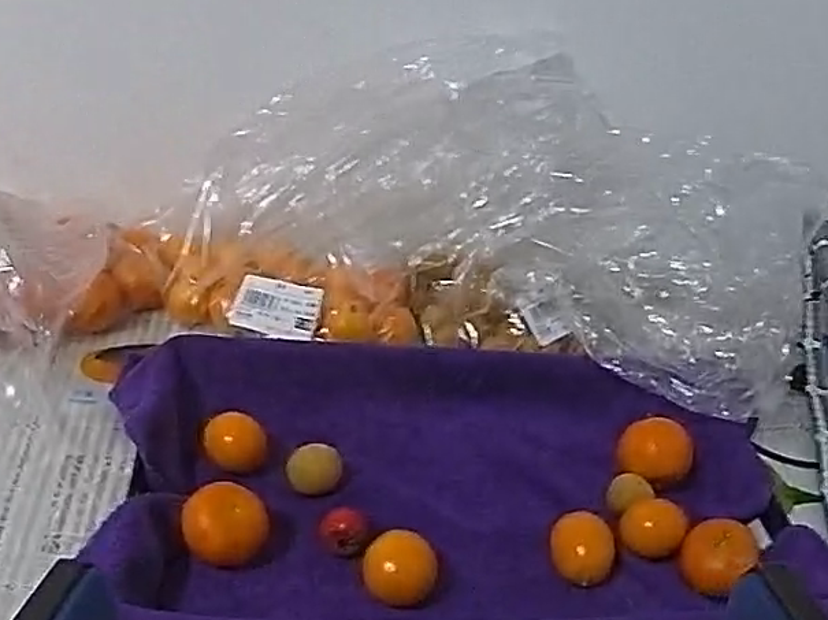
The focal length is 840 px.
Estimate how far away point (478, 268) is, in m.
0.56
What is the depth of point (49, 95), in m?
0.56
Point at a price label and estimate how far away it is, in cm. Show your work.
Position in the image: (273, 308)
Opposite edges: (233, 299), (319, 318)
Span in pixels = √((319 − 233)² + (318 − 299)²) = 88 px
Real span ≈ 5.9 cm
Distance = focal length × real span ÷ span in pixels = 840 × 5.9 ÷ 88 = 56.3 cm
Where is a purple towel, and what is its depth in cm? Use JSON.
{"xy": [471, 450], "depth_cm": 47.5}
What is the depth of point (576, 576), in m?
0.39
